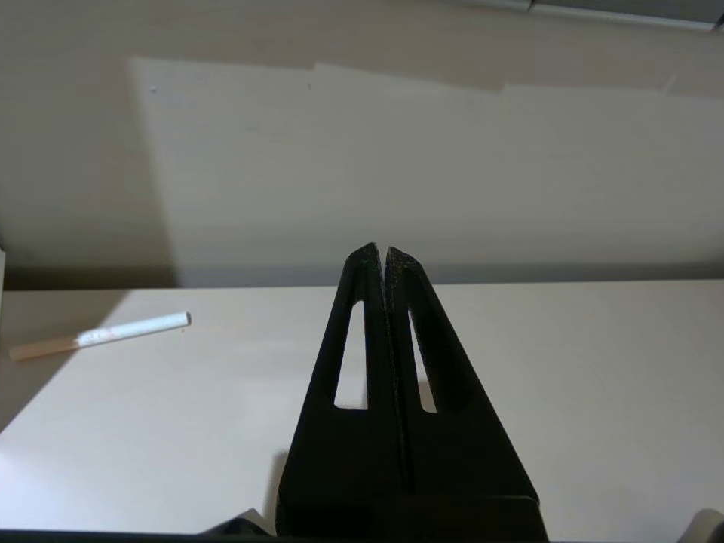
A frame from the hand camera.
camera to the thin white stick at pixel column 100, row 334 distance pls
0.251 meters

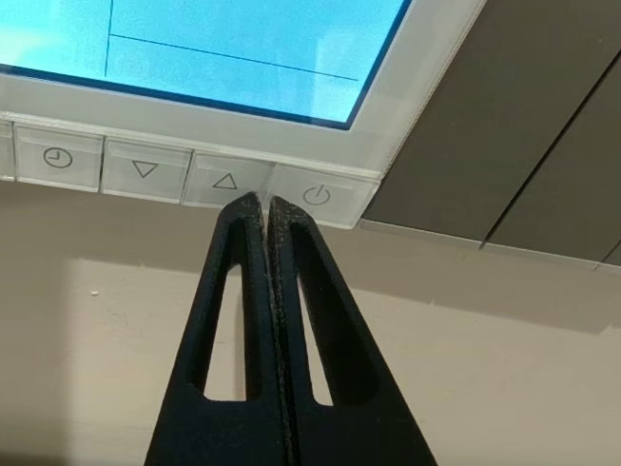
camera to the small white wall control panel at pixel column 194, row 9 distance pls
0.096 meters

